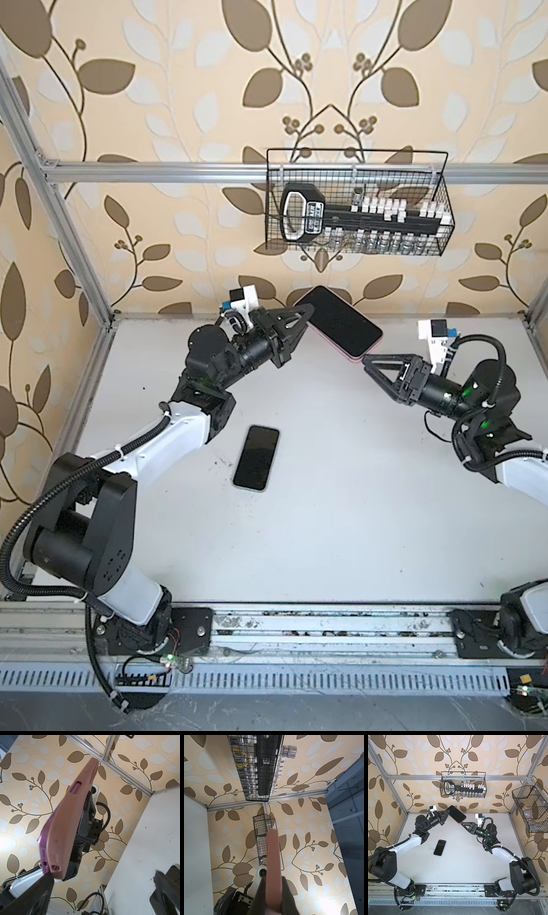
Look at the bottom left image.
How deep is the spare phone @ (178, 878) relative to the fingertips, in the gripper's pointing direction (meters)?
0.150 meters

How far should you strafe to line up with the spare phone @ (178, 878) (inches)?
8.9 inches right

